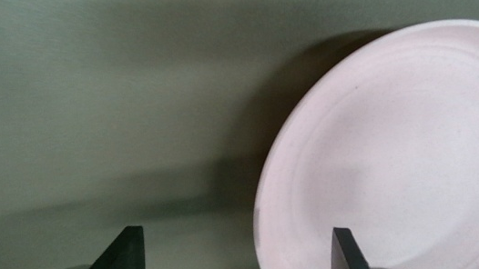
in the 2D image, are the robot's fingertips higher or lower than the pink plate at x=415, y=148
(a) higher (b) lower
(b) lower
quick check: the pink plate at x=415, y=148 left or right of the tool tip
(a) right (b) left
(a) right
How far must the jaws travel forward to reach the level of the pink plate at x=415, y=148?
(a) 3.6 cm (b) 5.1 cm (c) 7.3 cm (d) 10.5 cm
(b) 5.1 cm
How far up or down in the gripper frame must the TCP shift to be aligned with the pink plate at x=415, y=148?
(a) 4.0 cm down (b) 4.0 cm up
(b) 4.0 cm up
